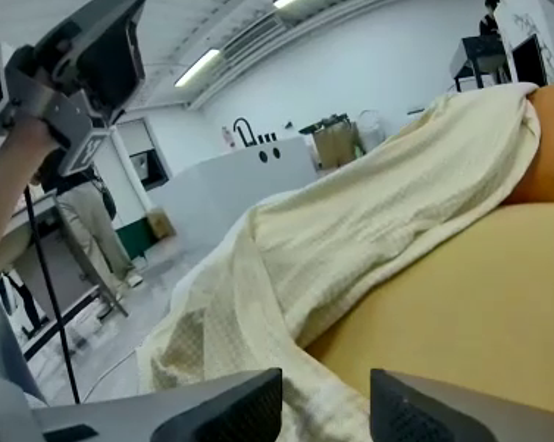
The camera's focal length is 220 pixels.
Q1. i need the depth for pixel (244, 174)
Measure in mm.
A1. Looks like 1761 millimeters.

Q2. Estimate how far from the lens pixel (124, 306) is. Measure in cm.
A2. Close to 128.6 centimeters.

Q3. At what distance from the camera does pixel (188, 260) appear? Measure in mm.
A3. Maybe 1596 millimeters.

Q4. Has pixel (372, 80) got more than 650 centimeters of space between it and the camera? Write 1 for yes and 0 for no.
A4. 0

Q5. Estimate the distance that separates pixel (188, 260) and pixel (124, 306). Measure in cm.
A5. About 53.9 centimeters.

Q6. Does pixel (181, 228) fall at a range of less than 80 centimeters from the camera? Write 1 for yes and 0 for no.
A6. 0

